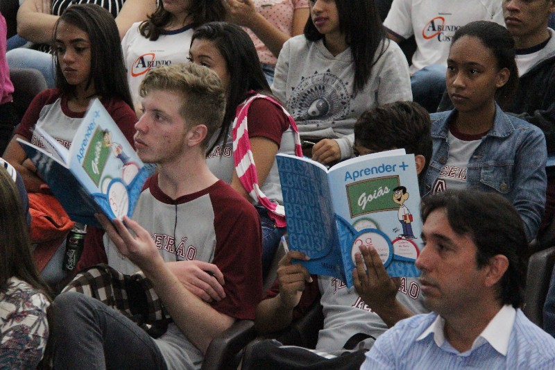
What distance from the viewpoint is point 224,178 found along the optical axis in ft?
22.5

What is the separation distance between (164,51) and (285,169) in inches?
150

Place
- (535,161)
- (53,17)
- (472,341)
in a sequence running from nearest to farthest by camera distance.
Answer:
(472,341) < (535,161) < (53,17)

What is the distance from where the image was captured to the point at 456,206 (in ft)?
13.7

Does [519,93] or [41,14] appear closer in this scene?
[519,93]

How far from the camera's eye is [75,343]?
464cm

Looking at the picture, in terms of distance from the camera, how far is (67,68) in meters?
7.64

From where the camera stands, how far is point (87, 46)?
7.68 metres

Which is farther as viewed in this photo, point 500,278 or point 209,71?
point 209,71

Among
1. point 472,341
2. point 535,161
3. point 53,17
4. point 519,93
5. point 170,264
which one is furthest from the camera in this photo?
point 53,17

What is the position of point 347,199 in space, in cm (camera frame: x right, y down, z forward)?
(19, 4, 477)

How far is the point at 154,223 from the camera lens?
555 cm

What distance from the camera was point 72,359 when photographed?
15.2 ft

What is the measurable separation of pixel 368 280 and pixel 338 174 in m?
0.31

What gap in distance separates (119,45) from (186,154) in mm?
2392

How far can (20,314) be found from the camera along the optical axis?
454 cm

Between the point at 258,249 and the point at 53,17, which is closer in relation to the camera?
the point at 258,249

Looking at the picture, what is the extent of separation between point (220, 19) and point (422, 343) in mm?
4666

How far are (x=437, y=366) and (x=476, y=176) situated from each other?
227 centimetres

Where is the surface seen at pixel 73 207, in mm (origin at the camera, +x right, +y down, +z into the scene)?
(-604, 66, 5117)

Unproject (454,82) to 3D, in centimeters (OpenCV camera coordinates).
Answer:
(66, -38, 648)

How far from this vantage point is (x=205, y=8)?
28.3ft

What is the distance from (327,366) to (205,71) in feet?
5.01
